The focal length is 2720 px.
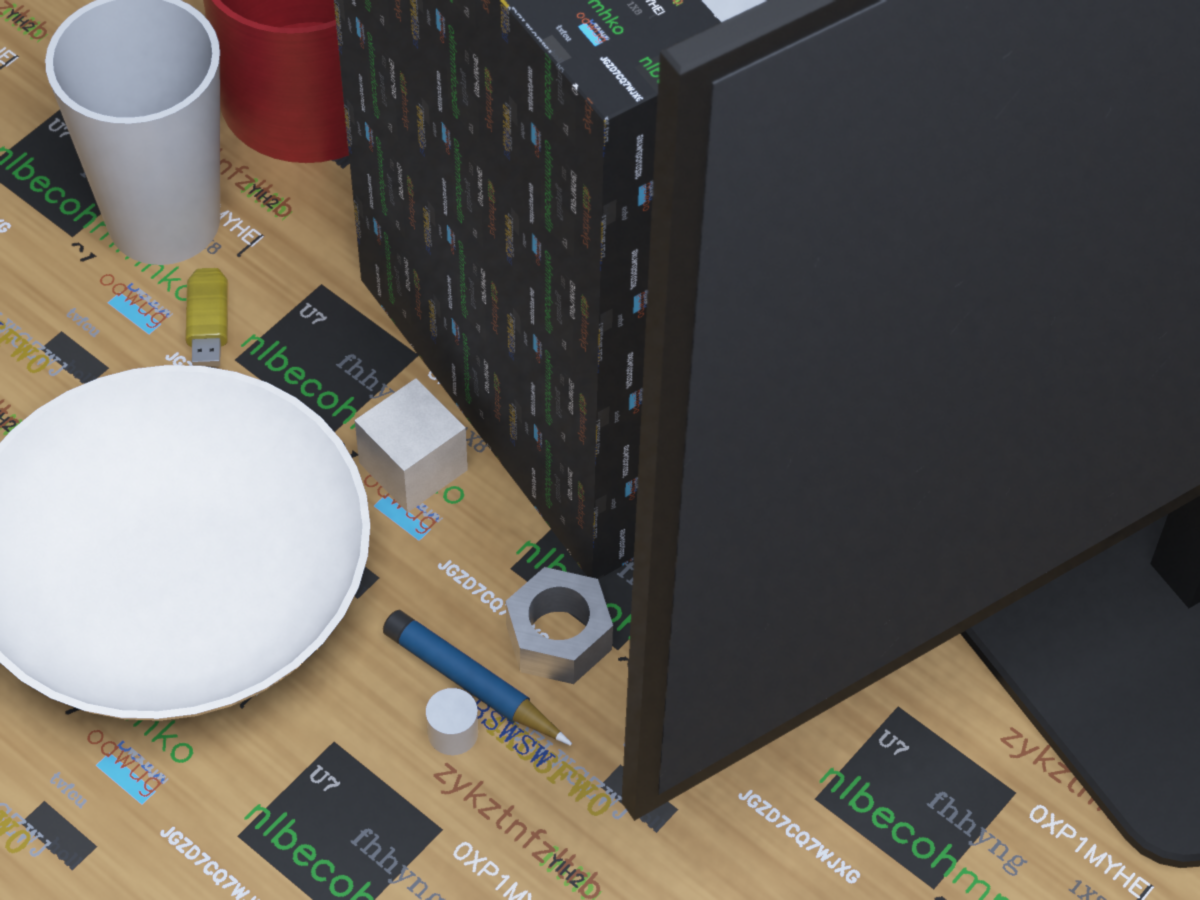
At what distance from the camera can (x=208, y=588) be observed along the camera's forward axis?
1.111 meters

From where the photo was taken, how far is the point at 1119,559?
1.119 m

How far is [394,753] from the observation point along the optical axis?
42.37 inches

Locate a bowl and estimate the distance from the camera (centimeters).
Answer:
(173,541), 112.3 centimeters

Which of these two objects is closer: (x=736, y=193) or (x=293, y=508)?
(x=736, y=193)

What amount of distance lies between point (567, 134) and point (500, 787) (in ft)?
0.949

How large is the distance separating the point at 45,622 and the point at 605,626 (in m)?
0.225

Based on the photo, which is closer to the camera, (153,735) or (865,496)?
(865,496)

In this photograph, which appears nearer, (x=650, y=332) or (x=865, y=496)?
(x=650, y=332)

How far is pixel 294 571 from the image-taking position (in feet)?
3.650

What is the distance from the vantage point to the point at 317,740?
42.47 inches

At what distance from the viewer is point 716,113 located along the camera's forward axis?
61.2 cm

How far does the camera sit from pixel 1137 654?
1.094 meters

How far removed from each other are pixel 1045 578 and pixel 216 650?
342mm

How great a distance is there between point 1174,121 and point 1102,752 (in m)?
0.389

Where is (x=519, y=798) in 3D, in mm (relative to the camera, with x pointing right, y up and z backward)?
(-32, -137, -1066)

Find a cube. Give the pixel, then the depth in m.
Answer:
(411,445), 1.117 m

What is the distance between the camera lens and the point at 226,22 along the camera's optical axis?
3.856 ft

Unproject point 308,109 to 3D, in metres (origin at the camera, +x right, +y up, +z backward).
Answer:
(-0.129, 0.151, -1.207)
